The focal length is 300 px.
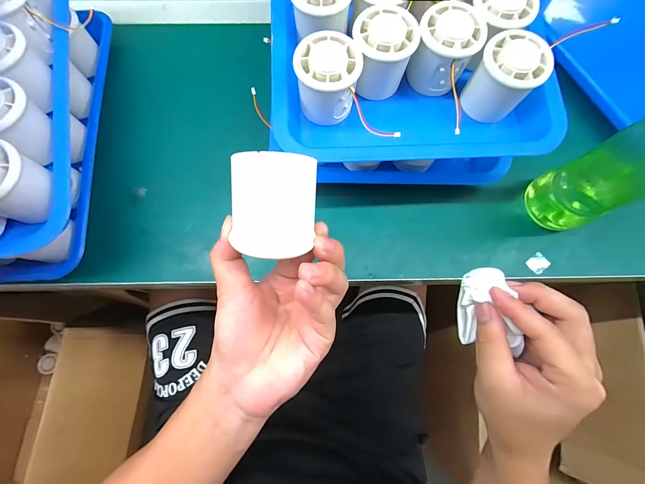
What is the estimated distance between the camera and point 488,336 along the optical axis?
8.99 inches

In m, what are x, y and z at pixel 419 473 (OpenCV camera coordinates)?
(0.140, 0.332, 0.433)

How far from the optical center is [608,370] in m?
0.688

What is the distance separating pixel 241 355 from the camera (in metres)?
0.202

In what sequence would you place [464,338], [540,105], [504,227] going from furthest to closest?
[504,227]
[540,105]
[464,338]

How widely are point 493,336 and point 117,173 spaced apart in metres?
0.405

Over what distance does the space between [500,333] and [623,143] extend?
0.595 ft

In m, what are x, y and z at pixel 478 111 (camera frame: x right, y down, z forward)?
(0.154, -0.129, 0.297)

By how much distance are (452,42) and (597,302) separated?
735mm

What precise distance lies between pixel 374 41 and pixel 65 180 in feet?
0.949

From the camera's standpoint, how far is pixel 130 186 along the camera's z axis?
344mm

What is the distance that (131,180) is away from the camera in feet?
1.128

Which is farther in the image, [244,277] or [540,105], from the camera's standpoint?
[540,105]

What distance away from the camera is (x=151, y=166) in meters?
0.351

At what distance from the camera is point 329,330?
208mm

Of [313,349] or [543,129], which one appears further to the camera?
[543,129]

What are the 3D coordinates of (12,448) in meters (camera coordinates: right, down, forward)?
(-0.778, 0.517, 0.755)

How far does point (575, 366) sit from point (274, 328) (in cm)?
20.3

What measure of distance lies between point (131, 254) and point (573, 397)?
0.425 meters

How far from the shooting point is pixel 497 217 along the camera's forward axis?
343 millimetres

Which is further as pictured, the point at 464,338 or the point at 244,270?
the point at 464,338

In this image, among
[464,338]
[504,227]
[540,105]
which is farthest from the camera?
[504,227]

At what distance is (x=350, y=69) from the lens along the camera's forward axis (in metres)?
0.251
